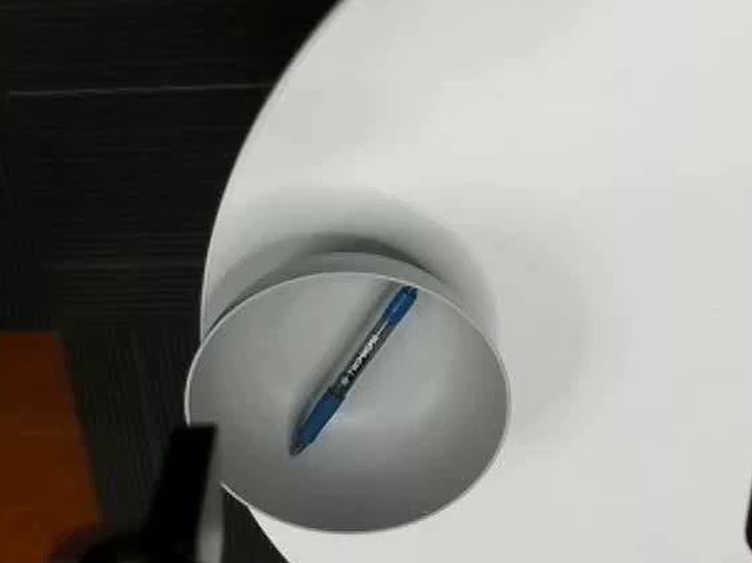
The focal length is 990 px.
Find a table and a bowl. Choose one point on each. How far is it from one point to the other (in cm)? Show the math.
Table: at (747, 202), depth: about 51.5 cm
Bowl: at (379, 509), depth: about 56.7 cm
Difference across the image: about 25.2 cm
Depth difference = 56.7 - 51.5 = 5.2 cm
Straight-line distance = sqrt(difference across the image^2 + depth difference^2) = sqrt(25.2^2 + 5.2^2) = 25.7 cm
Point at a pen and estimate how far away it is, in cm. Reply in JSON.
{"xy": [352, 372], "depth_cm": 56.2}
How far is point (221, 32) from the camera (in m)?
1.179
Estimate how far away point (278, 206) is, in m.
0.528
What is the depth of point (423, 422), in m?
0.581
